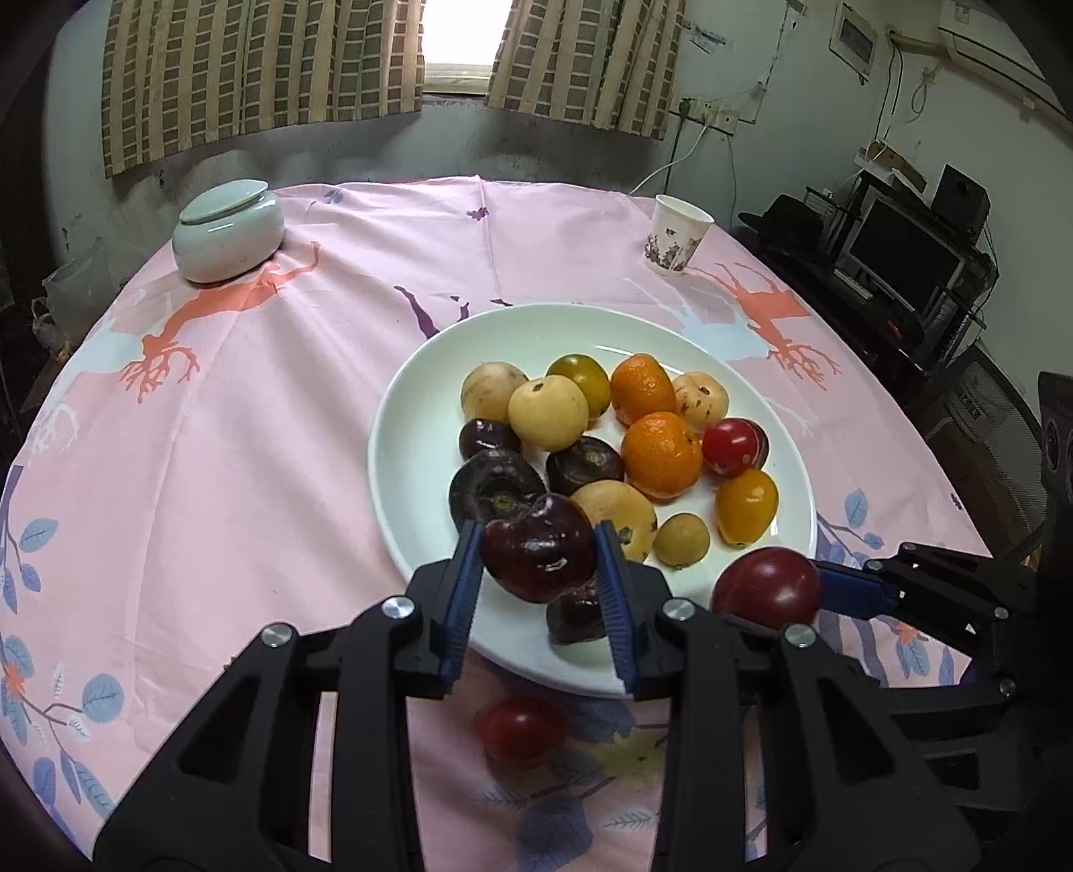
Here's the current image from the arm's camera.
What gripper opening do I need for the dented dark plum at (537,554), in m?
0.032 meters

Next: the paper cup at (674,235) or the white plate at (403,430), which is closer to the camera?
The white plate

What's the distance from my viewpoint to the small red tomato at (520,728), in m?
0.122 meters

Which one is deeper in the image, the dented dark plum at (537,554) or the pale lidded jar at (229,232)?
The pale lidded jar

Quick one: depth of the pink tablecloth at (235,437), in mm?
207 millimeters

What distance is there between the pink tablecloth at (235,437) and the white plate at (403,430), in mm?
118 millimeters

